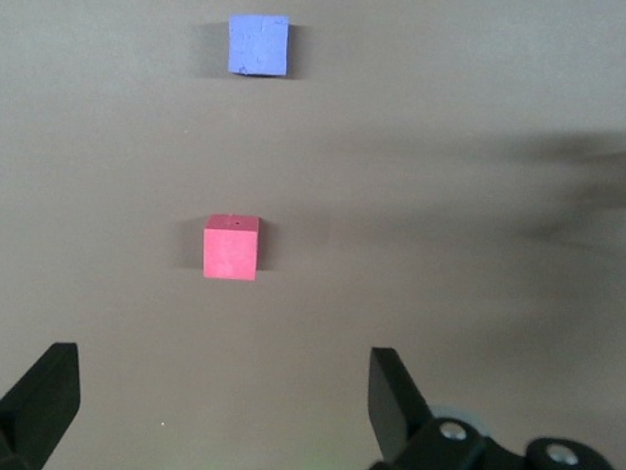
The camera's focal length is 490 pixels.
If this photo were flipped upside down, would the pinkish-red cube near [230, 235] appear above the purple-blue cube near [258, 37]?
Yes.
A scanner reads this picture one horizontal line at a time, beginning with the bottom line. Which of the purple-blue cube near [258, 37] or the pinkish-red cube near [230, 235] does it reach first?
The pinkish-red cube.
